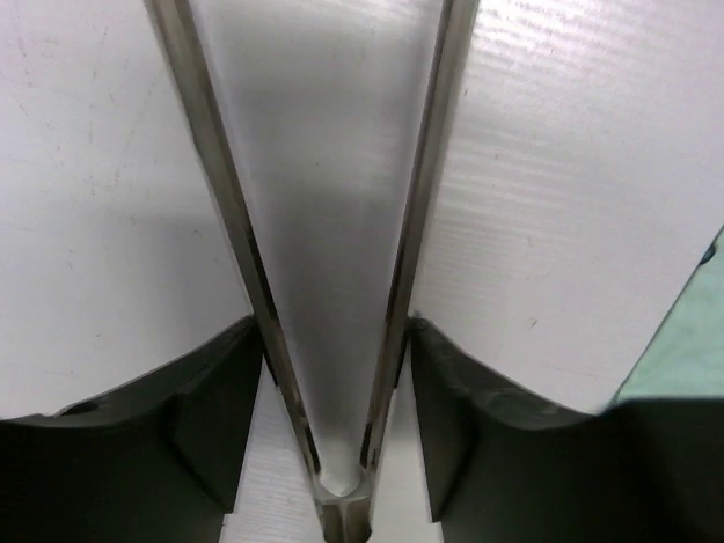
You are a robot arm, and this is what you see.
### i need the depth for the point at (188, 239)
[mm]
136 mm

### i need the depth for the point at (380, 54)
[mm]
114 mm

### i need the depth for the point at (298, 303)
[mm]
146 mm

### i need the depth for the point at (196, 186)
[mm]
129 mm

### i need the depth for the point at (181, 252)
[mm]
138 mm

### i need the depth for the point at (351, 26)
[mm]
111 mm

